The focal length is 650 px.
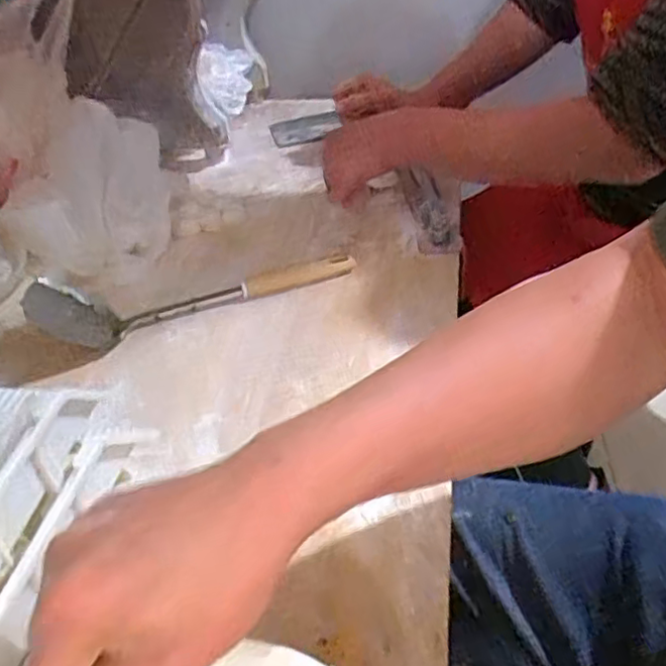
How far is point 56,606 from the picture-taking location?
23.5 centimetres

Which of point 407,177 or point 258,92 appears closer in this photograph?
point 407,177

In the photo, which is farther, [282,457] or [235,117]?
[235,117]

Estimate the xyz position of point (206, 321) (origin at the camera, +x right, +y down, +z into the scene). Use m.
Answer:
(-0.126, -0.012, 0.648)

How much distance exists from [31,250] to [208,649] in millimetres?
608

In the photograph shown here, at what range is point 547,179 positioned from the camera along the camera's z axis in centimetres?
79.0

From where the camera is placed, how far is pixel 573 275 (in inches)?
13.93

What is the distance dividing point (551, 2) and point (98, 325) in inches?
29.16

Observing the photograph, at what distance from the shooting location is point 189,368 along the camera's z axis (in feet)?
1.969

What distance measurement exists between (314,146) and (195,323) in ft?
1.430

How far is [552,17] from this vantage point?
912mm

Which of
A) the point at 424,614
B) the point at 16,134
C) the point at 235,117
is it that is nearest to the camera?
the point at 424,614

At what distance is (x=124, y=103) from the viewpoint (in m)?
0.902

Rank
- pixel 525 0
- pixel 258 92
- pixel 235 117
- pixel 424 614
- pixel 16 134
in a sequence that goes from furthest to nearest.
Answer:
1. pixel 258 92
2. pixel 235 117
3. pixel 525 0
4. pixel 16 134
5. pixel 424 614

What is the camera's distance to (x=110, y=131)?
2.722 ft

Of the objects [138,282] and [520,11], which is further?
[520,11]

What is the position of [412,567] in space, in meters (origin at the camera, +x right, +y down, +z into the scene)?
(0.050, 0.149, 0.412)

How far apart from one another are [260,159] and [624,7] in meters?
0.497

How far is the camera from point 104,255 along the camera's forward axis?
74.0 cm

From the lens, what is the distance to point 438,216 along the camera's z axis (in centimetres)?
73.7

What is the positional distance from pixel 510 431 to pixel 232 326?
376 mm

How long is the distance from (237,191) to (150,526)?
26.10 inches

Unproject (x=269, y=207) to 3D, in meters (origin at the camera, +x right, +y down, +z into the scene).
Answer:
(-0.080, -0.160, 0.828)
